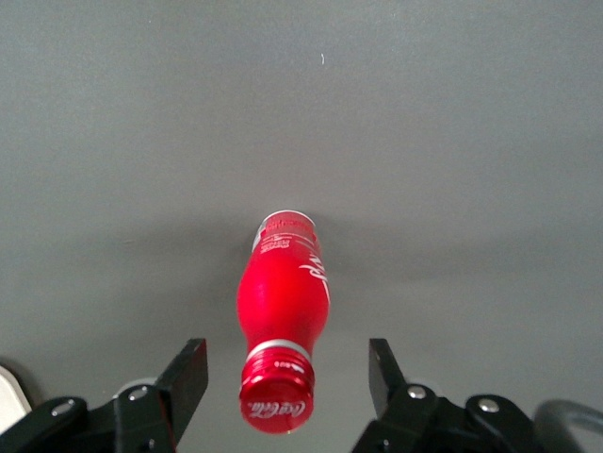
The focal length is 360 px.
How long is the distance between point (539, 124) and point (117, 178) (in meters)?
0.33

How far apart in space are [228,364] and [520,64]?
34.2 cm

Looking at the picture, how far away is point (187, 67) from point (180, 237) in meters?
0.13

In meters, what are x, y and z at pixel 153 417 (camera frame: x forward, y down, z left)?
(0.094, 0.050, 0.040)

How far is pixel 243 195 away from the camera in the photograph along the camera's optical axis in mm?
289

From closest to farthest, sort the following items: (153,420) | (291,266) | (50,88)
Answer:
1. (153,420)
2. (291,266)
3. (50,88)

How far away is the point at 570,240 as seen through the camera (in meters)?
0.31

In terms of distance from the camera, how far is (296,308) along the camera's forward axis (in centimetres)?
15.2

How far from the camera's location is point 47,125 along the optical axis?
270mm

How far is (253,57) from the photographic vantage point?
0.26 meters

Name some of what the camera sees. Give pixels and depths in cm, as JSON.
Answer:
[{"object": "coke bottle", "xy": [281, 311], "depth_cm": 14.9}]

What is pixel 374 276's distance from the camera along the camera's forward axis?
31.1 centimetres

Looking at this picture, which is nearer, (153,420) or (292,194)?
(153,420)

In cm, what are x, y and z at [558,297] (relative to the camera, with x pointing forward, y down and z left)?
(32.0, 6.3, -22.5)

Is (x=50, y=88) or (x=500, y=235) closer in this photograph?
(x=50, y=88)

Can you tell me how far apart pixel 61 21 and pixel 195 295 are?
0.734 ft

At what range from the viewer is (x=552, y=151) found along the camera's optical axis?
0.28m

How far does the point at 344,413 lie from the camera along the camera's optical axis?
0.35 meters
